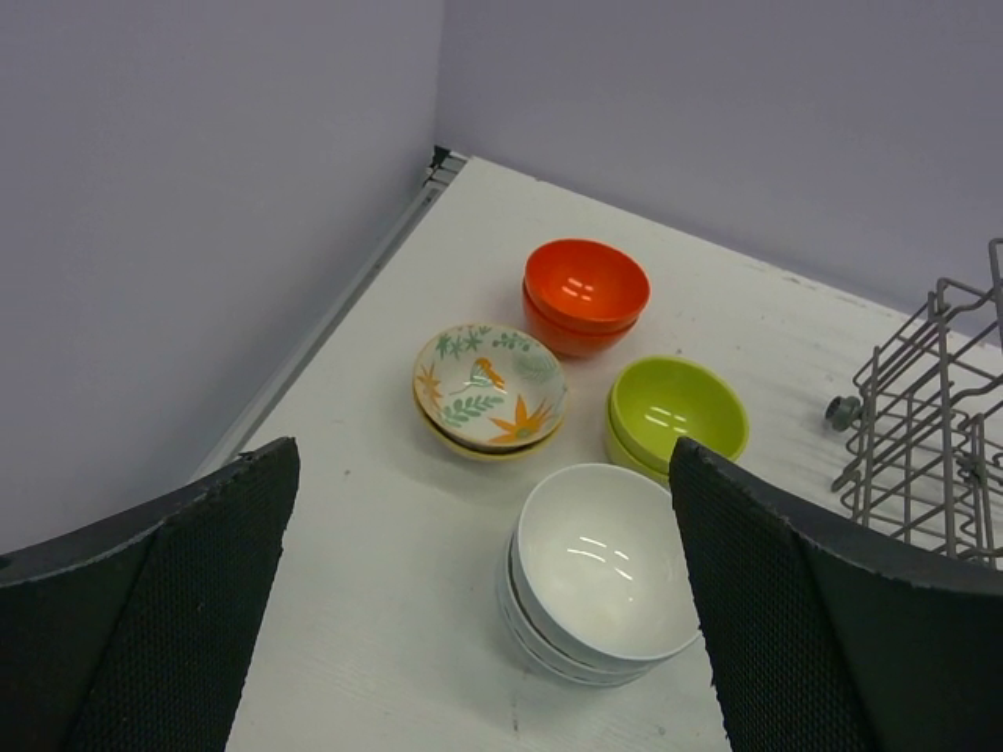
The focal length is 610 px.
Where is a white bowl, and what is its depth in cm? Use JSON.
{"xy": [601, 580], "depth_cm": 39.4}
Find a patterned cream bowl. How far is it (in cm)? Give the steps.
Location: (489, 384)
Edge pixels: (414, 387), (566, 387)
Apparent size = 566 − 414 = 152 px
Physical size ≈ 11.9 cm
Distance from the camera = focal length × physical size ÷ apparent size = 610 × 11.9 ÷ 152 = 47.8 cm
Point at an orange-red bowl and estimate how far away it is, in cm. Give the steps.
Location: (586, 285)
Edge pixels: (525, 285), (649, 285)
Apparent size = 649 − 525 = 124 px
Physical size ≈ 11.3 cm
Distance from the camera = focal length × physical size ÷ apparent size = 610 × 11.3 ÷ 124 = 55.6 cm
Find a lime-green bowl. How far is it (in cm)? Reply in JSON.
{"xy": [666, 398], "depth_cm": 52.3}
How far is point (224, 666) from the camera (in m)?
0.108
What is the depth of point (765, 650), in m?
0.093
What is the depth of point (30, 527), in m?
0.363
